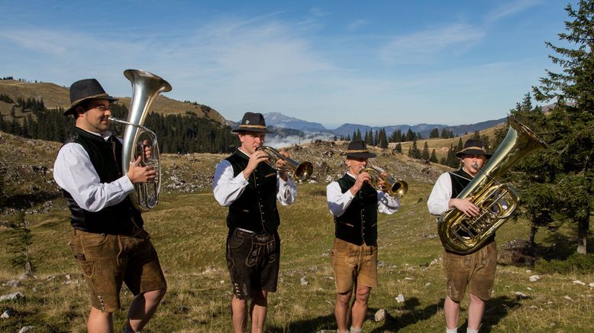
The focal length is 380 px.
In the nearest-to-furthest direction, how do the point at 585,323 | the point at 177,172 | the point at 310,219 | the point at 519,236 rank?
the point at 585,323 → the point at 519,236 → the point at 310,219 → the point at 177,172

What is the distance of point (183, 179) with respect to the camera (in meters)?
54.3

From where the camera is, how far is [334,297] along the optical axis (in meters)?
8.48

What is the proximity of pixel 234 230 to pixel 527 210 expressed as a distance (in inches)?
613

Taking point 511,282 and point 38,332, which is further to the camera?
point 511,282

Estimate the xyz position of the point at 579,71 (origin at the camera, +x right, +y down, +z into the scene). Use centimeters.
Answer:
(1050, -354, 1422)

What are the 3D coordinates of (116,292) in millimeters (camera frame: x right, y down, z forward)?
(-1777, 1236, 3760)

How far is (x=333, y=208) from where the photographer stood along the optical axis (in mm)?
5219

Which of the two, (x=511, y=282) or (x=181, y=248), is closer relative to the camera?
(x=511, y=282)

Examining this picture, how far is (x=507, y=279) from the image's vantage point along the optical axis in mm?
10648

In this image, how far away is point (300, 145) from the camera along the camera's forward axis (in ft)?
241

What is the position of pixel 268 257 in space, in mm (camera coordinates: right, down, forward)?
(-353, 1114, 4703)

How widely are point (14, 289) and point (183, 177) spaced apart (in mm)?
48619

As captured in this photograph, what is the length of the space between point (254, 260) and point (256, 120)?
1.72 m

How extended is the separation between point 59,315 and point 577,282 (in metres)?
11.4

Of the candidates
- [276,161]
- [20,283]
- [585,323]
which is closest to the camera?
[276,161]

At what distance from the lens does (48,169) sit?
4862cm

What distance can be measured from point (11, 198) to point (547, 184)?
47905 millimetres

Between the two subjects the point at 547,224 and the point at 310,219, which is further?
the point at 310,219

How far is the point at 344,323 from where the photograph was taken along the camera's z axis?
527 centimetres

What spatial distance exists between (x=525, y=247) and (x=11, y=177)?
51.3 metres

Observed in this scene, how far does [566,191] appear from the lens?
12875mm

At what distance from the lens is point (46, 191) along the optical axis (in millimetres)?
44188
